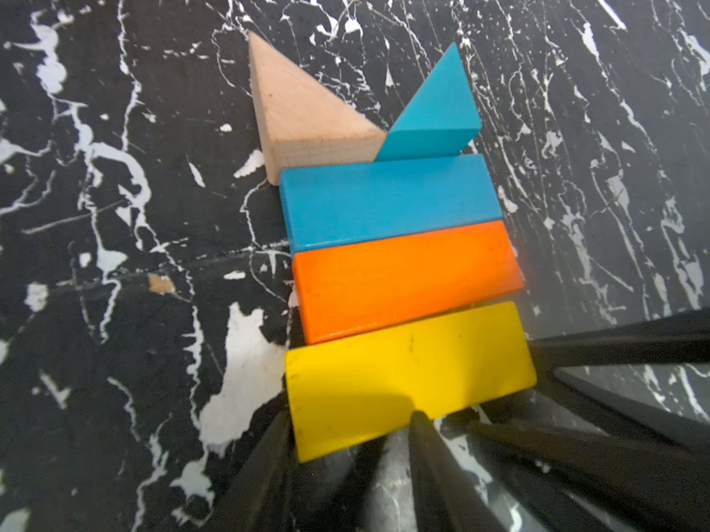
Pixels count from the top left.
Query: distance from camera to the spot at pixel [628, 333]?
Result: Maybe 4 inches.
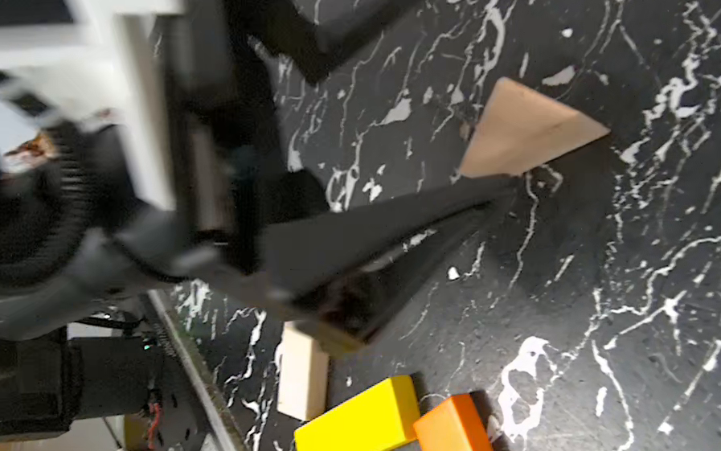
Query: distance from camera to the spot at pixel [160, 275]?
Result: Maybe 7 inches.
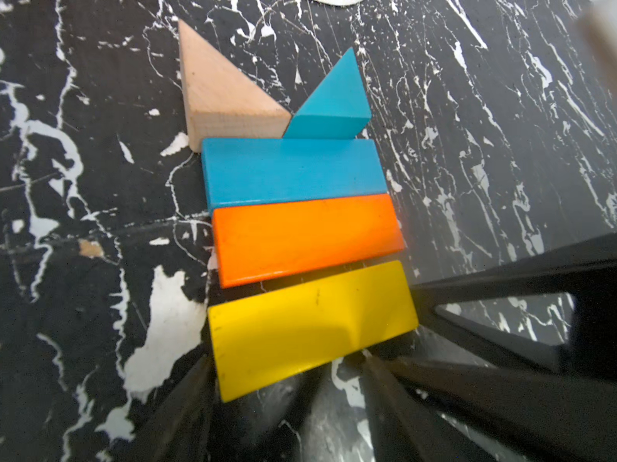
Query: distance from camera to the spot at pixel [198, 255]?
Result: Maybe 4 inches.
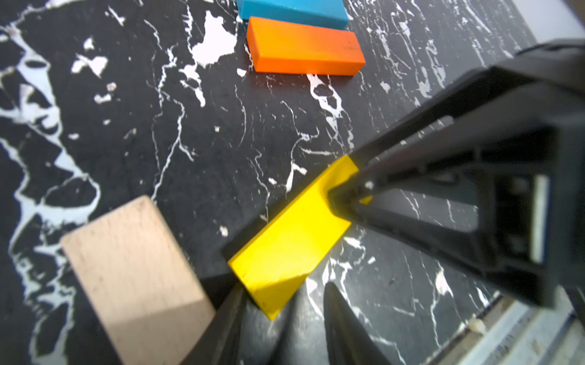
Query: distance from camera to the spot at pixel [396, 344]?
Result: Maybe 5 inches.
